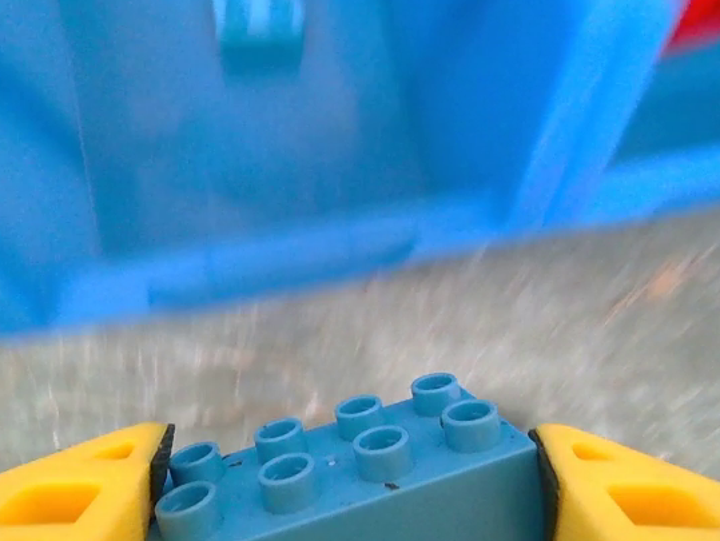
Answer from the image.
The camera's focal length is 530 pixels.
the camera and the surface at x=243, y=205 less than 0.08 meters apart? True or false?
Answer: false
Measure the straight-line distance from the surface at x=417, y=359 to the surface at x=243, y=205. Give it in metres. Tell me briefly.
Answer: It comes to 0.089 meters.
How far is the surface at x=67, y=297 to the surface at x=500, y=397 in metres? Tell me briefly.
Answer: That's roughly 0.156 meters.
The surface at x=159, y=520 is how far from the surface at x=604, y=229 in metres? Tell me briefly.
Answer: I get 0.207 meters.
